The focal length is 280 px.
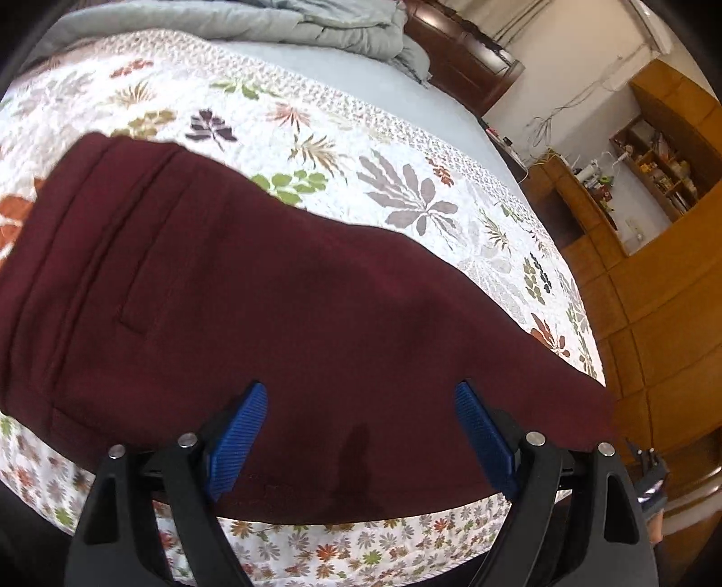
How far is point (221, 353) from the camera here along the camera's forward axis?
0.128 metres

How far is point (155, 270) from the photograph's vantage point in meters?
0.110

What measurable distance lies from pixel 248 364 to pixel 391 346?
0.310 feet

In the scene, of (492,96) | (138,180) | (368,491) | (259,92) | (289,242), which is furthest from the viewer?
(492,96)

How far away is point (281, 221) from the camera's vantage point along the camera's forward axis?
165mm

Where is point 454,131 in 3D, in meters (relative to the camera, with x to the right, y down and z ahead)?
(0.310, -0.584, 0.743)

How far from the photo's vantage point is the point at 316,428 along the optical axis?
0.463ft

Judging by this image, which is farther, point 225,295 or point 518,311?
point 518,311

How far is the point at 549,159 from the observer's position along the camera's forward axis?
64.70 inches

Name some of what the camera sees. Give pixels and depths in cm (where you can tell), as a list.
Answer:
- grey duvet (289, 22)
- floral quilt (406, 193): 34.4 cm
- dark wooden headboard (465, 67)

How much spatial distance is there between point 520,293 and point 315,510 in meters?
0.407

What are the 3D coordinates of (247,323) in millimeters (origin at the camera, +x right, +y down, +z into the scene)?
(-60, 8, 141)

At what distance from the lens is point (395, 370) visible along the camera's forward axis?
0.183m

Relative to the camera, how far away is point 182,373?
0.112m

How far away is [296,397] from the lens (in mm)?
143

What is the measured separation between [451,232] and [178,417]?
352 mm

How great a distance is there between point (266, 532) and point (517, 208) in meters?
0.798

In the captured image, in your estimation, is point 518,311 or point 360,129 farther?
point 360,129
